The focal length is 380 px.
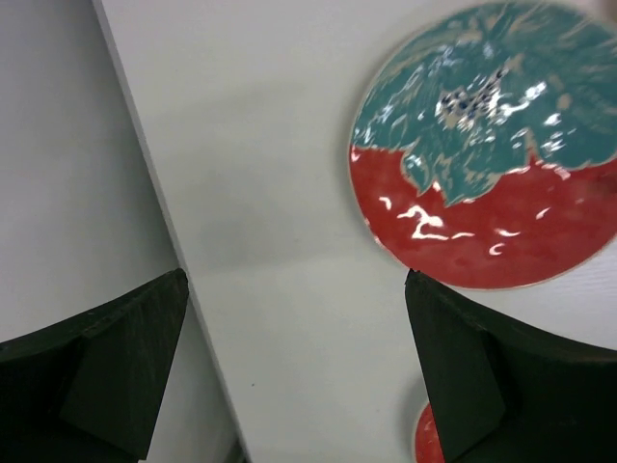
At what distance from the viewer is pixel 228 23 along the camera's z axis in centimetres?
31.3

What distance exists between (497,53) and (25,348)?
30.7cm

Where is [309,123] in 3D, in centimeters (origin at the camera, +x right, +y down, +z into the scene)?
(-0.2, -9.2, 32.2)

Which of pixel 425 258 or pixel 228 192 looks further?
pixel 228 192

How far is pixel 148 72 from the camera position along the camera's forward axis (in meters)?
0.34

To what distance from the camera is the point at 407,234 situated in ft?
1.04

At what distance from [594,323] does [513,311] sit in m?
0.07

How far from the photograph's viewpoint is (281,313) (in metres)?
0.39

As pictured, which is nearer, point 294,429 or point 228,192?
point 228,192

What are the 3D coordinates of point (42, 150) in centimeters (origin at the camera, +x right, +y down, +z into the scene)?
(-25.2, -7.6, 35.0)

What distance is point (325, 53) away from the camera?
0.30m

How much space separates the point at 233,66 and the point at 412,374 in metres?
0.34

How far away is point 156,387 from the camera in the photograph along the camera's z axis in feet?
0.39

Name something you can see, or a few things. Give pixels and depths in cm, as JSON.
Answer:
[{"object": "red plate", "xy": [482, 155], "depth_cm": 29.3}]

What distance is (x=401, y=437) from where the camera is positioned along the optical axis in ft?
1.33

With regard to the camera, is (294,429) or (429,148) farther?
(294,429)

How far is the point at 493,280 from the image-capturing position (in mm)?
307

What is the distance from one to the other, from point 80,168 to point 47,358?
0.38 metres
